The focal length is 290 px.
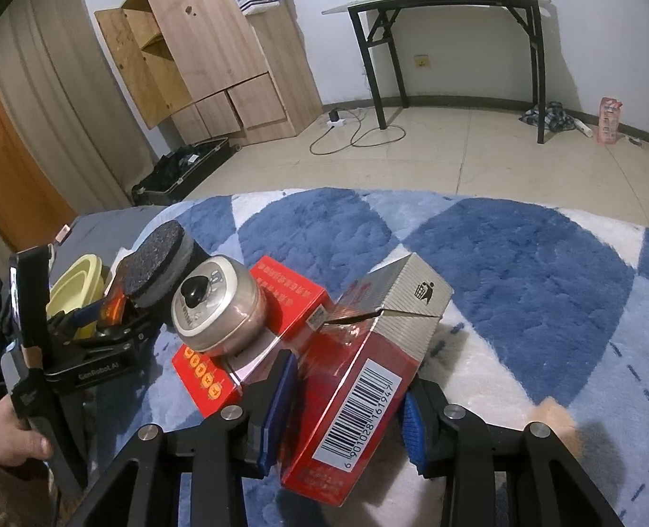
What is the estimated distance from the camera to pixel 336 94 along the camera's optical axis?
5.948 ft

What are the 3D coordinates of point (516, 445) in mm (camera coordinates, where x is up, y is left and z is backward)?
(-49, -52, -54)

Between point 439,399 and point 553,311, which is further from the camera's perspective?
point 553,311

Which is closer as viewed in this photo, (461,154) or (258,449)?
(258,449)

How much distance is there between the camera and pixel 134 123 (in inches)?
70.34

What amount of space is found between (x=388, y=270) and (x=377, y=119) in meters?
1.73

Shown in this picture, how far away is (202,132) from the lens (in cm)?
195.3

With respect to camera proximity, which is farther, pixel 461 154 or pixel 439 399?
pixel 461 154

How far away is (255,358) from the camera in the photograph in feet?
0.44

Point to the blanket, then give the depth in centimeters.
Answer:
(529, 281), 12.5 centimeters

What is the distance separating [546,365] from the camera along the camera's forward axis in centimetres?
9.3

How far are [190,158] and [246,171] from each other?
0.50 m

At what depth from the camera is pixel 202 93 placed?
5.431 feet

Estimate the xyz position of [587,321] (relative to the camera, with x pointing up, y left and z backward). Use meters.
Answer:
(-0.026, -0.125, -0.094)

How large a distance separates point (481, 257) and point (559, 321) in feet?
0.20

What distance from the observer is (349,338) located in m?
0.10

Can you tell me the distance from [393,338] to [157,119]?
2436 mm

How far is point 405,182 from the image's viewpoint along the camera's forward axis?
106.9 cm

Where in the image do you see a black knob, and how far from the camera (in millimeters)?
(194, 292), 128 millimeters
